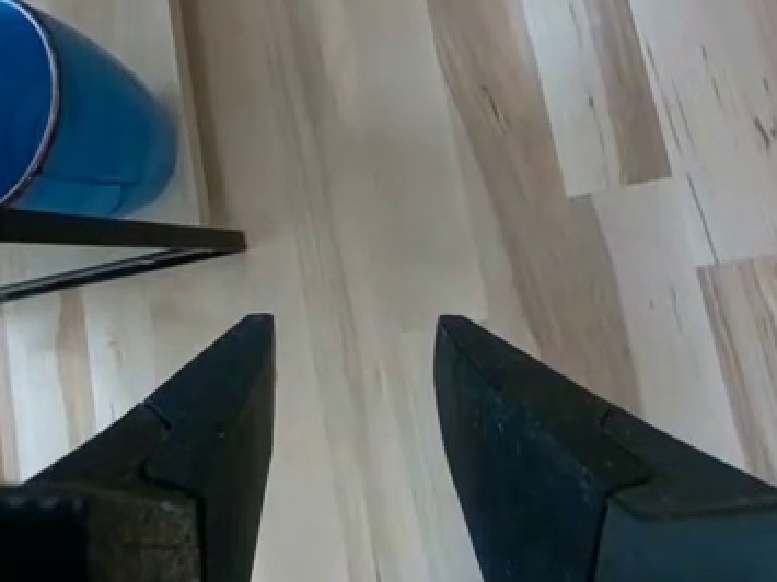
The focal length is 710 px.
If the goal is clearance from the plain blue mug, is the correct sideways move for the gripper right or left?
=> right
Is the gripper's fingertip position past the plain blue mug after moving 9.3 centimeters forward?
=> no
